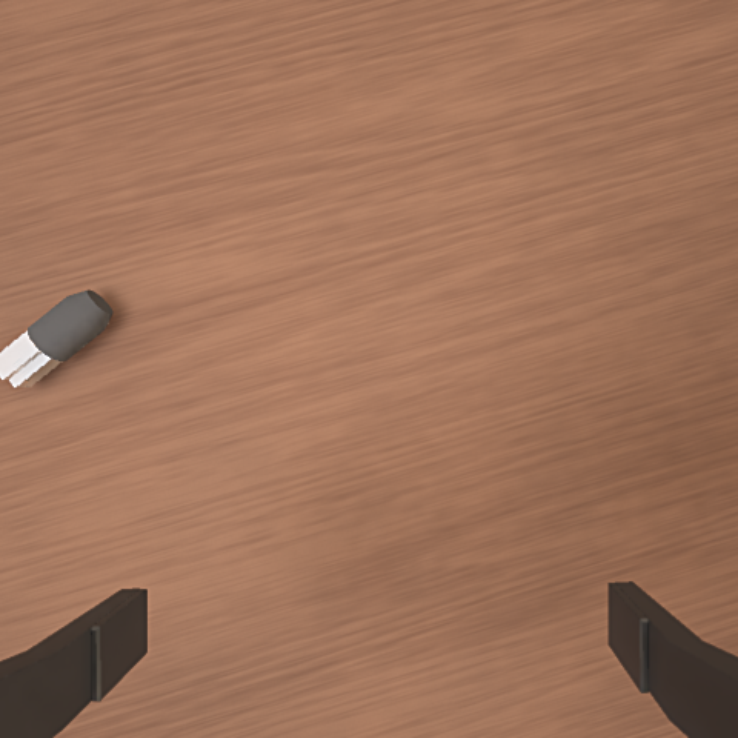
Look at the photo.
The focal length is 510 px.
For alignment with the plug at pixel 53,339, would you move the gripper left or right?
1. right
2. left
2.
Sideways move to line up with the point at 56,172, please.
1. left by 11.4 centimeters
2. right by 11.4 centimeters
1.
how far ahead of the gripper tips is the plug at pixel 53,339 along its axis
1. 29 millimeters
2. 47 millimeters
2.
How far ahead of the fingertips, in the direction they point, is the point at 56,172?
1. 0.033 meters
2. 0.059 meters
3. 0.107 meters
2.
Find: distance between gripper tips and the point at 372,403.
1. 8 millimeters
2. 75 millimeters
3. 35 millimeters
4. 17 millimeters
2.
